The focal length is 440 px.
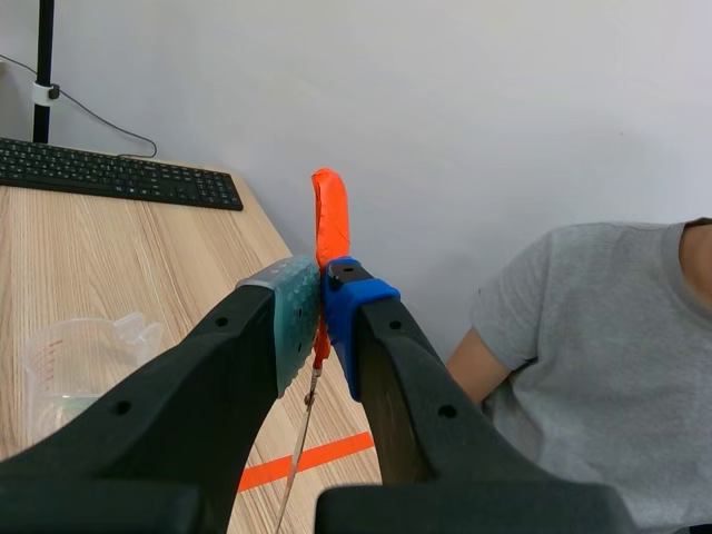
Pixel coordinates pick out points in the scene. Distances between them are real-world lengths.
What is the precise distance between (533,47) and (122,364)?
31.26 inches

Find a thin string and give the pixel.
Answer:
(303, 439)

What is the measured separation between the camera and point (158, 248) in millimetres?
641

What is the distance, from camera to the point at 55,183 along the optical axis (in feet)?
2.114

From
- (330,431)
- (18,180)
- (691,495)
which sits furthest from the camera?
(18,180)

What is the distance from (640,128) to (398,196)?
0.462 meters

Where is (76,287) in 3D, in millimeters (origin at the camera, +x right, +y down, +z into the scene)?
(-345, 28, 520)

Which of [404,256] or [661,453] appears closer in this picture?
[661,453]

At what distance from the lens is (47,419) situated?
0.376 m

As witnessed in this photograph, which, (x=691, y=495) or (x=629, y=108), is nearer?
(x=691, y=495)

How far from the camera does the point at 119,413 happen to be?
0.209 feet

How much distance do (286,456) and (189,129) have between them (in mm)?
731

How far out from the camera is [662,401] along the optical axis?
1.885 ft

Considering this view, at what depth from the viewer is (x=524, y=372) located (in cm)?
69.5

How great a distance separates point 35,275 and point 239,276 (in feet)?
0.833

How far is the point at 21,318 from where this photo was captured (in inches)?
18.01

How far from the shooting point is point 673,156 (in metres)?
0.797

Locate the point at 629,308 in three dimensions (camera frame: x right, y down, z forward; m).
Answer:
(0.362, 0.060, 0.585)

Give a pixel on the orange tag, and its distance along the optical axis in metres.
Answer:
(328, 217), 0.135 metres
